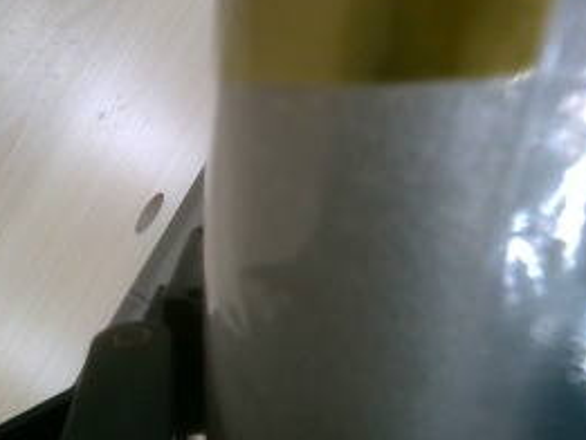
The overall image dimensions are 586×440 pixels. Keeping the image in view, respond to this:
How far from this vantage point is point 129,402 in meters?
0.060

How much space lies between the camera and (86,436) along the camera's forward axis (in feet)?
0.177

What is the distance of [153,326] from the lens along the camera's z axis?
7.7 cm

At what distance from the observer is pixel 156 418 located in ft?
0.190

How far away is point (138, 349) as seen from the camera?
7.1 centimetres

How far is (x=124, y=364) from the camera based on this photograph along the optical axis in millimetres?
67

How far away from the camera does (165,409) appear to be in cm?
6.0

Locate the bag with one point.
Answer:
(400, 234)
